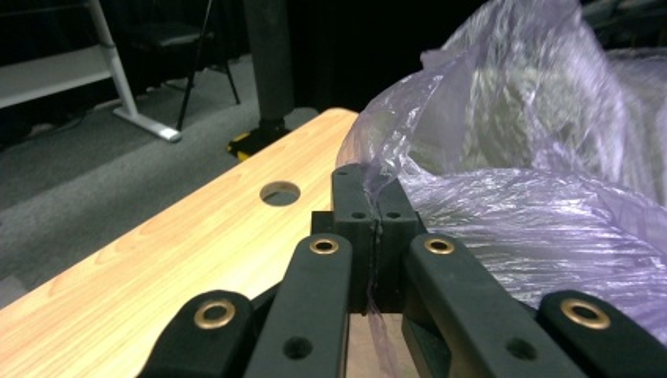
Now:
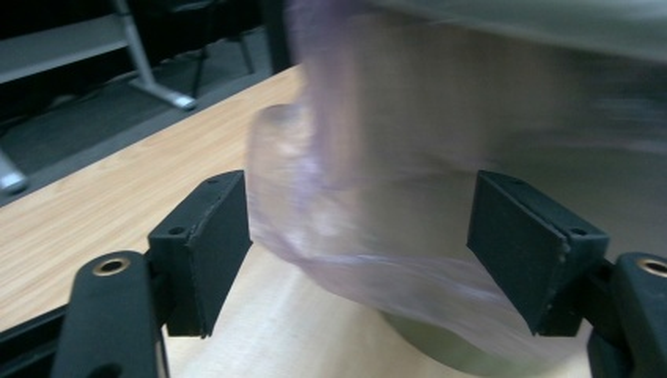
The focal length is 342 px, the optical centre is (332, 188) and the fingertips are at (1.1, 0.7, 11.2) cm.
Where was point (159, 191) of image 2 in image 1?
[160, 293]
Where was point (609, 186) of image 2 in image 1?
out of view
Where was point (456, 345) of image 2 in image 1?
out of view
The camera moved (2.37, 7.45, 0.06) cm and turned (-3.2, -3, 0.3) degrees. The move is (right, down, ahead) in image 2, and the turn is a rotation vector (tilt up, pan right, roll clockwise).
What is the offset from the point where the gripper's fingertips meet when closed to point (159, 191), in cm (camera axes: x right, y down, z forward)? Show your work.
Match in image 1: (160, 293)
Lens distortion: small
Corrected for the turn = (160, 293) rotated by (3.2, 3, -0.3) degrees = (185, 271)
Disparity in y = 271 - 191 = 80 px
Pixels from centre = 271 - 188 = 83 px
Depth = (focal length × move down - pixels from centre × move ahead) / disparity = (342 × 7.45 - 83 × 0.06) / 80 = (2547.9 - 4.98) / 80 = 2542.92 / 80 = 31.8 cm
Right of the camera = (x - centre x) × depth / focal length = (159 - 332) × 31.8 / 342 = -16.1 cm
Down from the camera = (y - centre y) × depth / focal length = (191 - 188) × 31.8 / 342 = 0.3 cm
Offset = (right, down, depth) - fingertips = (-16.1, 0.3, 31.8) - (1.1, 0.7, 11.2) = (-17.2, -0.4, 20.6) cm
Between the fingers? no
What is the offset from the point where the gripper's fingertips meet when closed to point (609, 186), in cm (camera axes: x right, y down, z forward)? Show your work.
Match in image 1: out of view, so can't triangulate
Depth by eye ≈ 9.7 cm
Right of the camera = (x - centre x) × depth / focal length = (609 - 332) × 9.7 / 342 = 7.9 cm
Down from the camera = (y - centre y) × depth / focal length = (186 - 188) × 9.7 / 342 = -0.1 cm
Offset = (right, down, depth) - fingertips = (7.9, -0.1, 9.7) - (1.1, 0.7, 11.2) = (6.8, -0.8, -1.5) cm
Between the fingers? no
